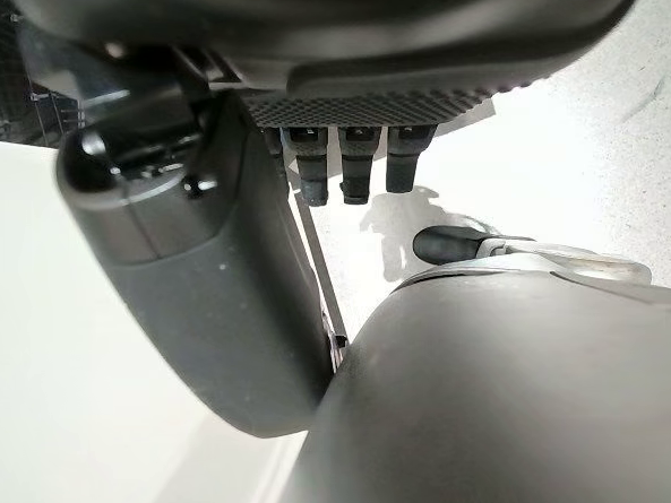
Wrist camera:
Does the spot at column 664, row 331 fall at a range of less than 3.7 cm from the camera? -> No
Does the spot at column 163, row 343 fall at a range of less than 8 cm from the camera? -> Yes
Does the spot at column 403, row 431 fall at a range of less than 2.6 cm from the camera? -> No
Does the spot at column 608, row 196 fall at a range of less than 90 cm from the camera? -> Yes
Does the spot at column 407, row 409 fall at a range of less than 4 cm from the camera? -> No
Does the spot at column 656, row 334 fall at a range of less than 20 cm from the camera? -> Yes
